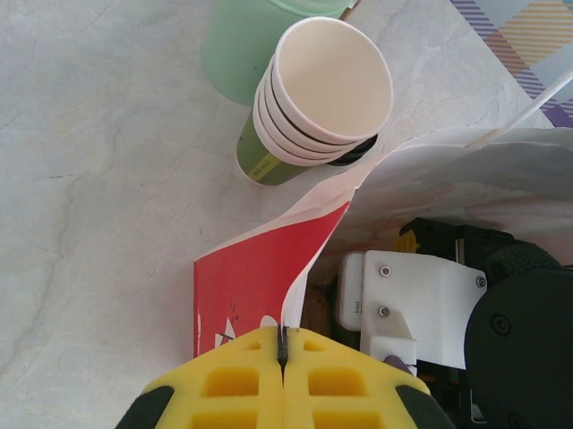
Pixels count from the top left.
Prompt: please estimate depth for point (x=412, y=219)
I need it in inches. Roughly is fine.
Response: 9

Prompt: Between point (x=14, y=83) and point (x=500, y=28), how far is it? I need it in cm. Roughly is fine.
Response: 71

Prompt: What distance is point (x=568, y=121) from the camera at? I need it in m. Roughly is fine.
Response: 0.63

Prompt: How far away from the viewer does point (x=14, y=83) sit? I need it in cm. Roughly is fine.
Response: 30

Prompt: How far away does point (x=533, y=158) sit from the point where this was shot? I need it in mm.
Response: 150

